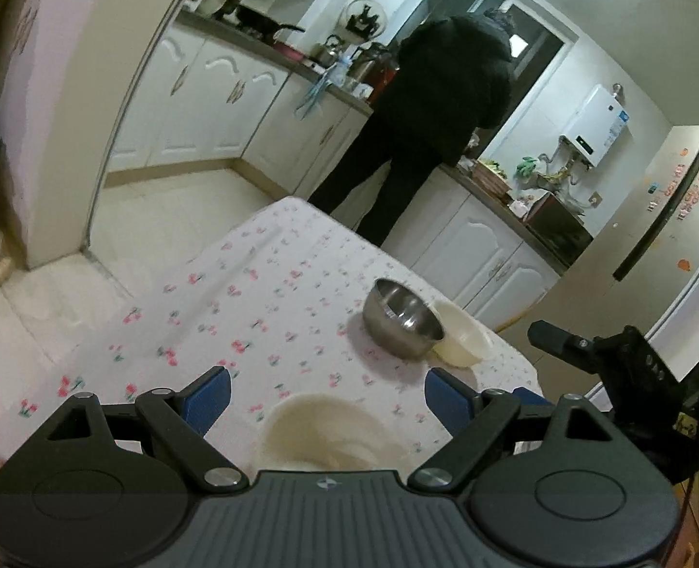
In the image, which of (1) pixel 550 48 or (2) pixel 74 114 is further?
(1) pixel 550 48

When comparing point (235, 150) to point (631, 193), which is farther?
point (235, 150)

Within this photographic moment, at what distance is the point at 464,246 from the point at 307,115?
1002 millimetres

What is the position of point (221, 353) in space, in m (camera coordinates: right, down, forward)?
(-0.077, 0.041, 0.204)

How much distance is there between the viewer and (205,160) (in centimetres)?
152.9

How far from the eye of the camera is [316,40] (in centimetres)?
182.0

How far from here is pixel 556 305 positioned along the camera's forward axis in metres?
1.292

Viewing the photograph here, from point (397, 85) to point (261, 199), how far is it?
2.888 ft

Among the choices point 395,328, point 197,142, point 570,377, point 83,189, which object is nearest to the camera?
point 395,328

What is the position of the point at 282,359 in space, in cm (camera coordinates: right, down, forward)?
(-4.4, 4.9, 23.2)

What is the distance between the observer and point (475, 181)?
5.472ft

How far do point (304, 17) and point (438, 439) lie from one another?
7.148 ft

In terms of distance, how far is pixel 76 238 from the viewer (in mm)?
754

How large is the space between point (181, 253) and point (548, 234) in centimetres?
179.0

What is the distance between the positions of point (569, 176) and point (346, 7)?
1.729 metres

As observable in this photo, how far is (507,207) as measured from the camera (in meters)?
1.643

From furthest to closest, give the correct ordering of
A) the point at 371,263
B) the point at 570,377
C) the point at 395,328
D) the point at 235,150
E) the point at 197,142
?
the point at 235,150 → the point at 197,142 → the point at 570,377 → the point at 371,263 → the point at 395,328

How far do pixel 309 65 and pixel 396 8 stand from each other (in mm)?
750

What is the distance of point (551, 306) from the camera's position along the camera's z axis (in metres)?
1.316

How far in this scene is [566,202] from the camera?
1.884m

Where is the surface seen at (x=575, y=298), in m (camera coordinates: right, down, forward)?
(0.866, 0.047, 1.187)

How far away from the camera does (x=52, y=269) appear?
69.3 centimetres

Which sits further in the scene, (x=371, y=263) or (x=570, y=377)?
(x=570, y=377)
